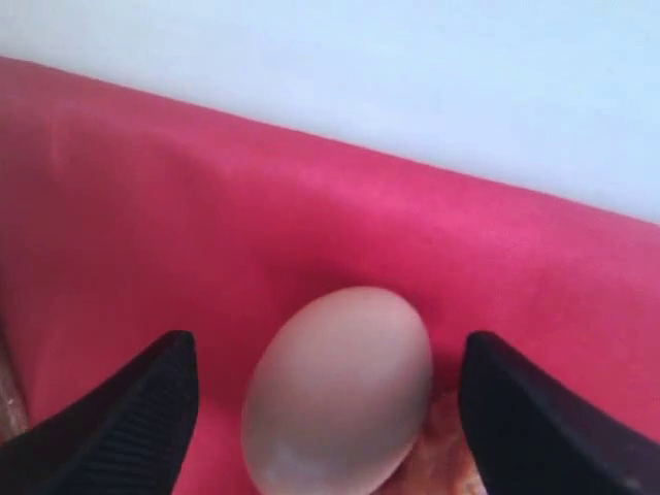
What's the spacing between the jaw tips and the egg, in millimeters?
15

